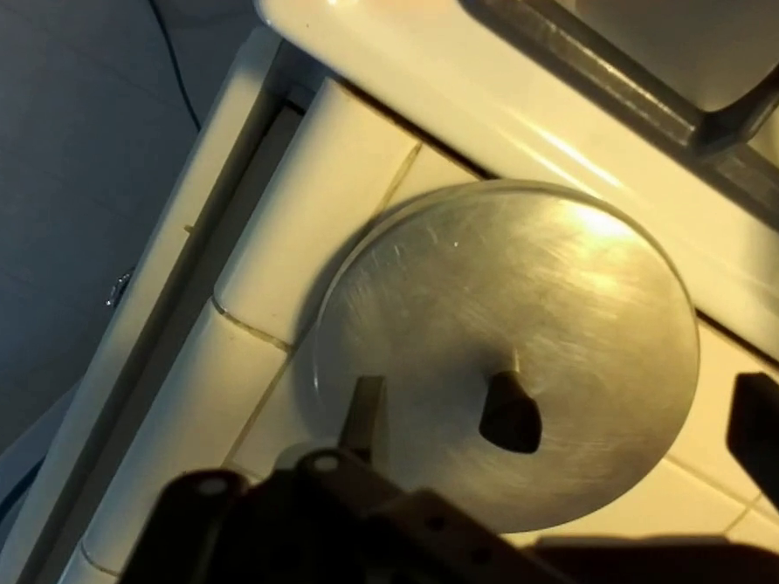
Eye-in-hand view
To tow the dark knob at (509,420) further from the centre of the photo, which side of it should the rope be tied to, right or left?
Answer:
Right.
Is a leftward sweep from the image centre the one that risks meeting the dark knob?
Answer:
No.
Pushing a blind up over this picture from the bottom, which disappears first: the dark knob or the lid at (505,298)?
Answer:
The dark knob.
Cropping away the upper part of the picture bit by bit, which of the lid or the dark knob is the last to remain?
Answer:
The dark knob.
